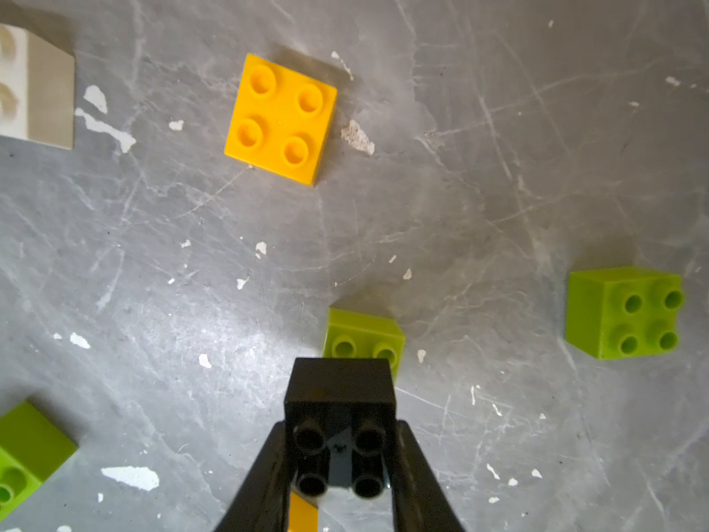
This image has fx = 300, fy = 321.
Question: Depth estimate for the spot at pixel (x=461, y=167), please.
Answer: Around 130mm.

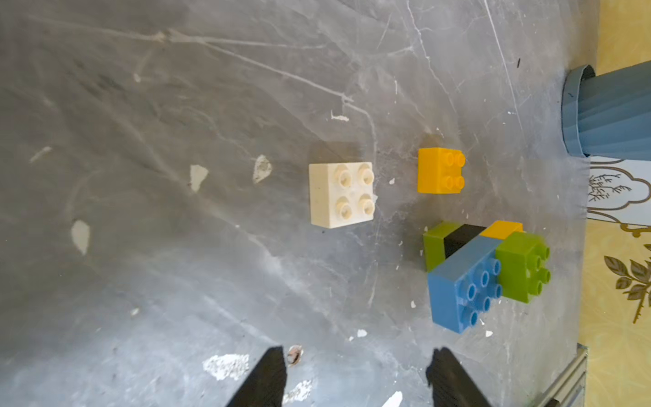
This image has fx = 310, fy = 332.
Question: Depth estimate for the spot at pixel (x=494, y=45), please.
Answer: Around 288mm.

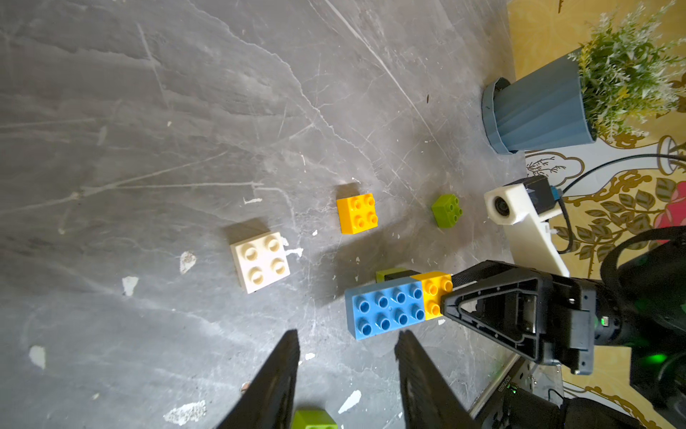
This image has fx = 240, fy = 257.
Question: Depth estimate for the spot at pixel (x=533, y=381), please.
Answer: Around 468mm.

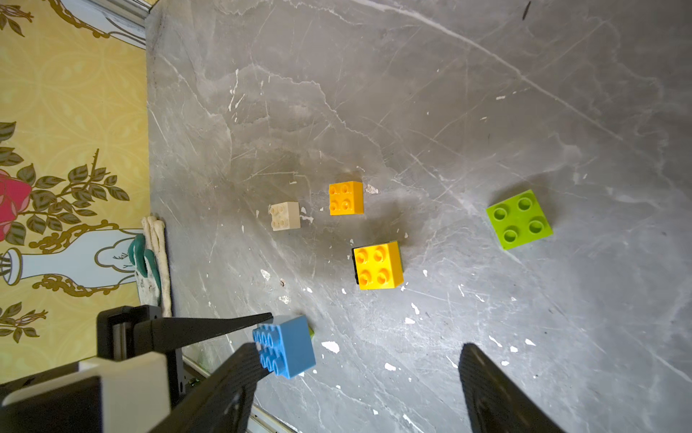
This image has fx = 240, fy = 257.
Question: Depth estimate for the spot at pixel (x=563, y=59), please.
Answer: Around 175mm.

